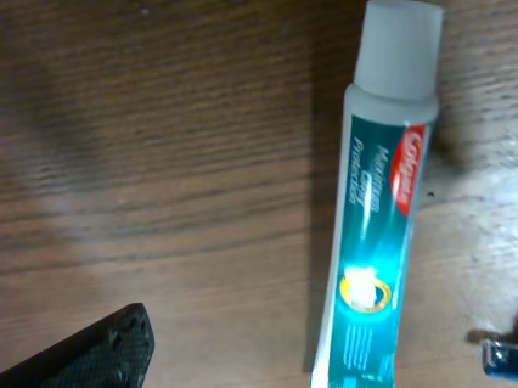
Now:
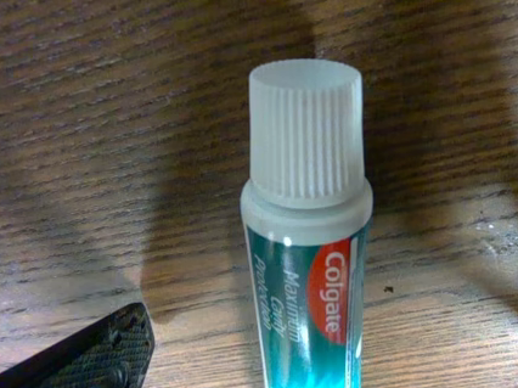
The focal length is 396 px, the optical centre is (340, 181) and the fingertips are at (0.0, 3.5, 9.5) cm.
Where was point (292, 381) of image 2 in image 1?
[362, 251]
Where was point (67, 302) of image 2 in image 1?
[172, 202]
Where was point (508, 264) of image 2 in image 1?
out of view
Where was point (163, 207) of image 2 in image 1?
[266, 118]
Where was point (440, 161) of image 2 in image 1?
[480, 87]
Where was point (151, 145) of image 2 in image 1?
[265, 65]
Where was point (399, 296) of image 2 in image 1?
[438, 200]
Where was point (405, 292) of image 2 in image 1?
[442, 197]
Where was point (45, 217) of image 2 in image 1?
[170, 123]
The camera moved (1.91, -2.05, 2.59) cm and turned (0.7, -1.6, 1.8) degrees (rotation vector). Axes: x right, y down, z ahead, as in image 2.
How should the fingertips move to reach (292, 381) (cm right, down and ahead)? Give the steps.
In image 1: (362, 251)
Lens distortion: small
Without the rotation = (362, 251) rotated by (-0.7, 1.6, -1.8) degrees = (375, 255)
Parallax in y = 255 - 381 = -126 px
Pixels from centre = 255 - 181 = 74 px
Depth = (focal length * move down - pixels from centre * move ahead) / parallax = (396 * (-2.05) - 74 * 2.59) / (-126) = (-811.8 - 191.66) / (-126) = -1003.46 / (-126) = 8.0 cm
Right of the camera = (x - centre x) * depth / focal length = (292 - 340) * 8.0 / 396 = -1.0 cm
Down from the camera = (y - centre y) * depth / focal length = (381 - 181) * 8.0 / 396 = 4.0 cm
From the fingertips = (right, down, depth) - fingertips = (-1.0, 4.0, 8.0) - (0.0, 3.5, 9.5) = (-1.0, 0.5, -1.5) cm
Between the fingers? yes
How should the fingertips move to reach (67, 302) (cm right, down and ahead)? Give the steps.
In image 1: (172, 202)
Lens distortion: small
Without the rotation = (172, 202) rotated by (-0.7, 1.6, -1.8) degrees = (186, 212)
Parallax in x = 186 - 67 = 119 px
Pixels from centre = 186 - 340 = -154 px
Depth = (focal length * move right - pixels from centre * move ahead) / parallax = (396 * 1.91 - (-154) * 2.59) / 119 = (756.36 - (-398.86)) / 119 = 1155.22 / 119 = 9.7 cm
Right of the camera = (x - centre x) * depth / focal length = (67 - 340) * 9.7 / 396 = -6.7 cm
Down from the camera = (y - centre y) * depth / focal length = (302 - 181) * 9.7 / 396 = 3.0 cm
From the fingertips = (right, down, depth) - fingertips = (-6.7, 3.0, 9.7) - (0.0, 3.5, 9.5) = (-6.7, -0.5, 0.2) cm
Between the fingers? no
